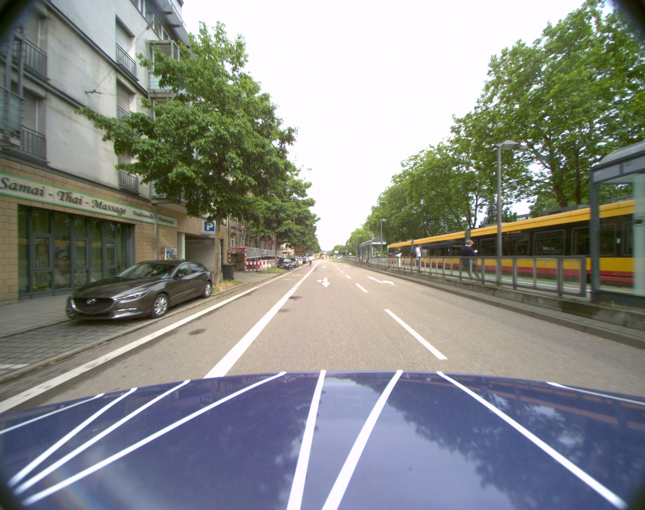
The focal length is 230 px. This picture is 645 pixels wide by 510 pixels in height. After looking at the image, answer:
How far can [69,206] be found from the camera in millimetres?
8037

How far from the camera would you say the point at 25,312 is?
250 inches

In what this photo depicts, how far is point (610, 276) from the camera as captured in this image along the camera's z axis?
8741 mm

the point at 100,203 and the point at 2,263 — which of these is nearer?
the point at 2,263

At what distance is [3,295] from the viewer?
6390 mm

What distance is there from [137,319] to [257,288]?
690 centimetres

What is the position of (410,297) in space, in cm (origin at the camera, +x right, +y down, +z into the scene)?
(339, 155, 882)

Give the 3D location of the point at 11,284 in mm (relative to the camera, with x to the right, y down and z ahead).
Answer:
(-9046, 770, 6563)

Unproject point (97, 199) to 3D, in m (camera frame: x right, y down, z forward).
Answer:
(-9.06, -2.34, 9.09)

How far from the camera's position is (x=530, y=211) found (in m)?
42.7

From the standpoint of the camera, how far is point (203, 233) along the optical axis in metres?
16.6

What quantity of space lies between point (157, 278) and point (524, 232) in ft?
57.4

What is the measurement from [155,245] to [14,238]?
5363mm

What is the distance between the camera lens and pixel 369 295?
9351 mm

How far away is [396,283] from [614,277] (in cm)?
821

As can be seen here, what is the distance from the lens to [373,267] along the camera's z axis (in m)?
23.9

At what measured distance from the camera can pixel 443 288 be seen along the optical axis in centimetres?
977

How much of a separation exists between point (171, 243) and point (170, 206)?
100 inches

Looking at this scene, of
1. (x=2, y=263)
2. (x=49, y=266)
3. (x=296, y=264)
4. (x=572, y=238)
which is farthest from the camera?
(x=296, y=264)

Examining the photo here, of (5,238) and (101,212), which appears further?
(101,212)

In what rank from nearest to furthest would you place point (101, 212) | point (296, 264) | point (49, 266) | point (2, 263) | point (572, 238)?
point (2, 263) → point (49, 266) → point (101, 212) → point (572, 238) → point (296, 264)

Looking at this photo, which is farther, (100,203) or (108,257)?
(108,257)

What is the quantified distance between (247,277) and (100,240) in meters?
9.03
